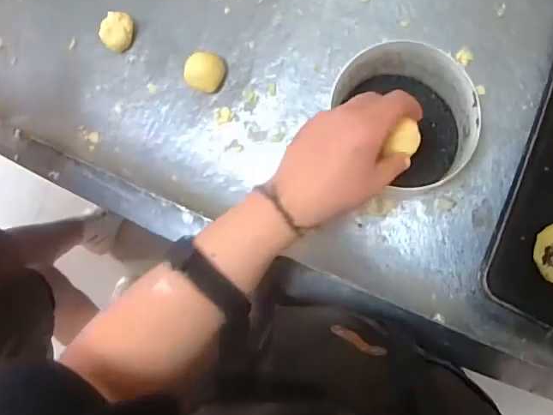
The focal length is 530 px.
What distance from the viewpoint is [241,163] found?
61.9 centimetres

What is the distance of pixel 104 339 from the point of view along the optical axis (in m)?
0.350

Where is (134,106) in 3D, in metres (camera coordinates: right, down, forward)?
(-0.178, -0.127, 0.643)

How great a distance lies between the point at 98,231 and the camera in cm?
132.1

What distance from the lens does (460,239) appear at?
1.918 feet

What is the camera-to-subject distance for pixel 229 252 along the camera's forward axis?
370mm

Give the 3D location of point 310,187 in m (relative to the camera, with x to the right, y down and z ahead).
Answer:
(0.024, -0.014, 0.377)

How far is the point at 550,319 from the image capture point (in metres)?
0.547

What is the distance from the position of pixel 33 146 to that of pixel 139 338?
15.50 inches

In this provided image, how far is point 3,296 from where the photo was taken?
75.3cm

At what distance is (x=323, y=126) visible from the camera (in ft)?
1.297

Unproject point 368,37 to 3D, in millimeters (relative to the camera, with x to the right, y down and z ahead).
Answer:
(112, -204, 609)

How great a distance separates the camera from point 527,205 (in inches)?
22.02
